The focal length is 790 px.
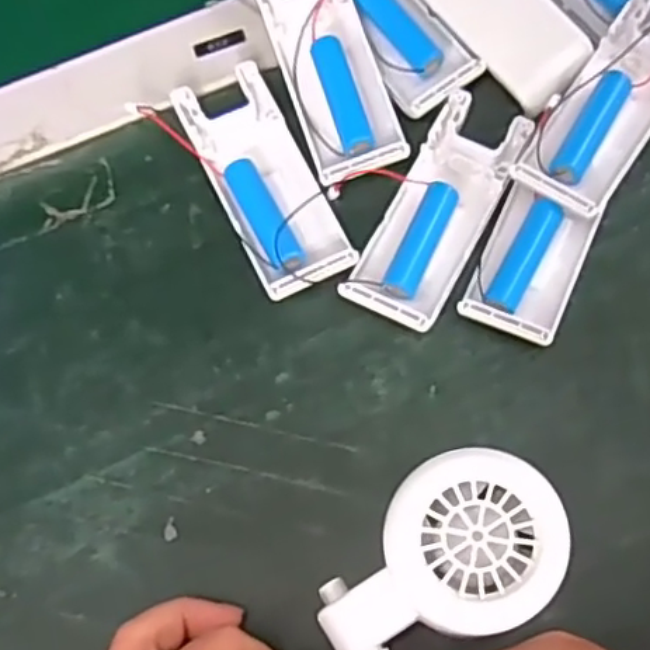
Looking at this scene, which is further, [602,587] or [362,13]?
[362,13]

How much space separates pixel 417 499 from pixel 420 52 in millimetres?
206

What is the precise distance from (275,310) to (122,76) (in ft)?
0.42

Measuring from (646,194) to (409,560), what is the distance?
0.640ft

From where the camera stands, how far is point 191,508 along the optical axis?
0.30 metres

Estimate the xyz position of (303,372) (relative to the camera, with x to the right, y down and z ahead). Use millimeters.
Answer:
(-7, 20, 320)

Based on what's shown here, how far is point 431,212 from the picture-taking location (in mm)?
326

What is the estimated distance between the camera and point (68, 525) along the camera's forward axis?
30.5 centimetres

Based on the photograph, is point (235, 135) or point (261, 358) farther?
point (235, 135)

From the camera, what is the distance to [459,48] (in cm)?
36.1

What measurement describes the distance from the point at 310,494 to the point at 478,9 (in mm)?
223

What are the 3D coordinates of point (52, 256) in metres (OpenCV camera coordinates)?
(-0.110, -0.026, 0.349)

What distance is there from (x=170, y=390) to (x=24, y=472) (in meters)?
0.06

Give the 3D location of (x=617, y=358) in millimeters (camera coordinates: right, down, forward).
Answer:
(116, 13, 304)

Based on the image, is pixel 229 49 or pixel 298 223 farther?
pixel 229 49

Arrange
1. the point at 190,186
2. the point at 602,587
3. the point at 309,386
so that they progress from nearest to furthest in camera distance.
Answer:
the point at 602,587
the point at 309,386
the point at 190,186

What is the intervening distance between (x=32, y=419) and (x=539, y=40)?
0.26 m

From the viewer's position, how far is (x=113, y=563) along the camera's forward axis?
0.30m

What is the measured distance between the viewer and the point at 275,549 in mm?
294

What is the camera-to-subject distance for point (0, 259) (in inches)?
13.80

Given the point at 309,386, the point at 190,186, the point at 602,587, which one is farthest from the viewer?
the point at 190,186

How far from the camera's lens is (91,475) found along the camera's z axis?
0.31 metres

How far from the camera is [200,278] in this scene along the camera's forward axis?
1.114 ft
